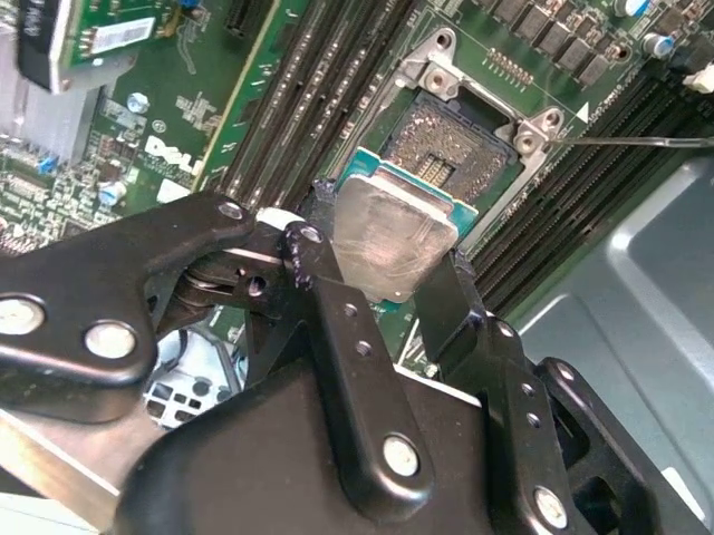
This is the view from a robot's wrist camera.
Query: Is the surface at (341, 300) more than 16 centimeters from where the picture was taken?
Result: No.
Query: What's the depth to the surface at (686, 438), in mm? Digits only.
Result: 145
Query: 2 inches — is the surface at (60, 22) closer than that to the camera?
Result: No.
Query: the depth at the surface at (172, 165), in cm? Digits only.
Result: 19.5
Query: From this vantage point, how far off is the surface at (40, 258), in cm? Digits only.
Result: 6.5
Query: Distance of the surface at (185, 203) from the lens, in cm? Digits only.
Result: 9.7
